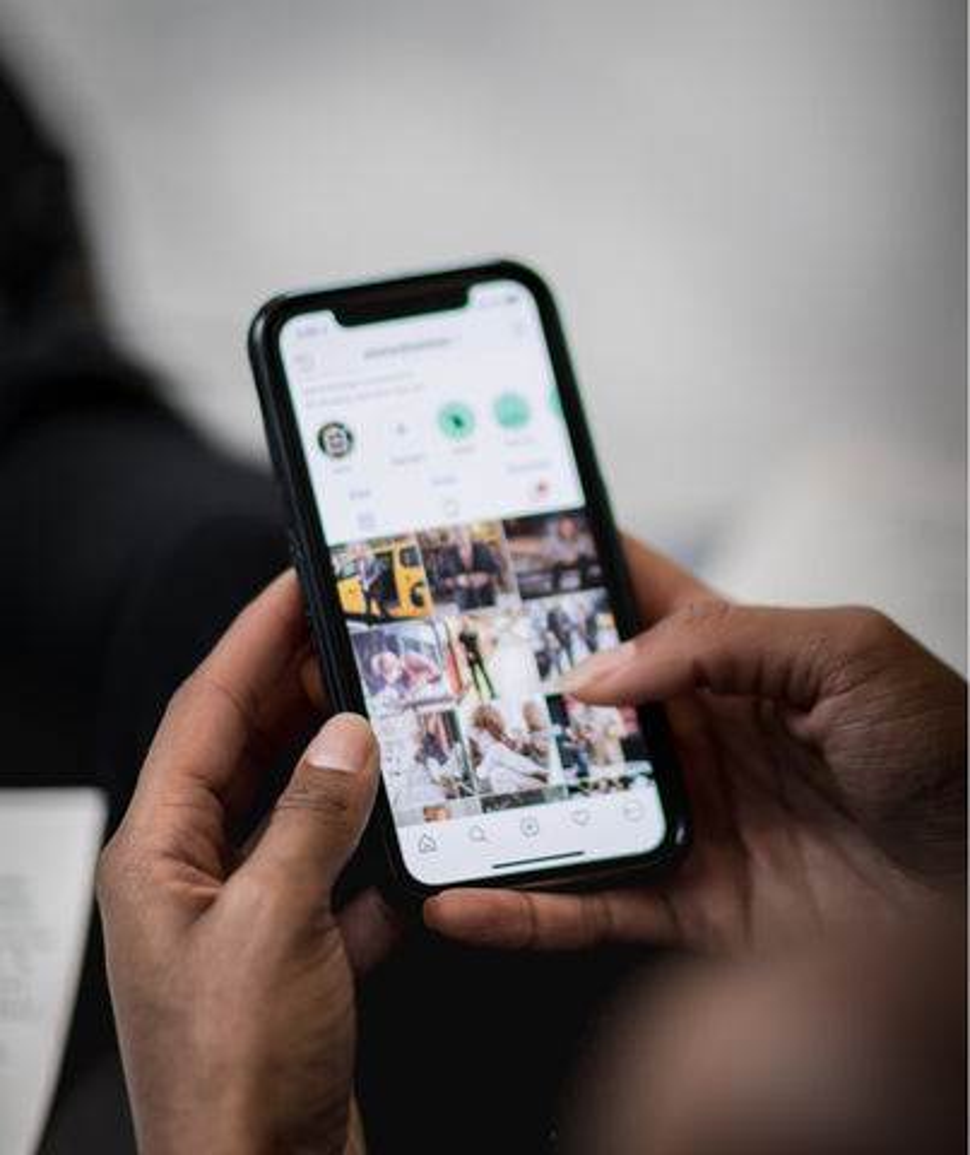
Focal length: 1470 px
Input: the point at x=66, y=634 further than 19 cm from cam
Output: Yes
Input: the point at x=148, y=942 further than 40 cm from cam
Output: No
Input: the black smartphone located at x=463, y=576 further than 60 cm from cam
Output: No
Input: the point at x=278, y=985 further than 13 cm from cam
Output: Yes
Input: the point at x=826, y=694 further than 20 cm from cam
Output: Yes
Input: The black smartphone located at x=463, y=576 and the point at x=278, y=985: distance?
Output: Approx. 4.3 in
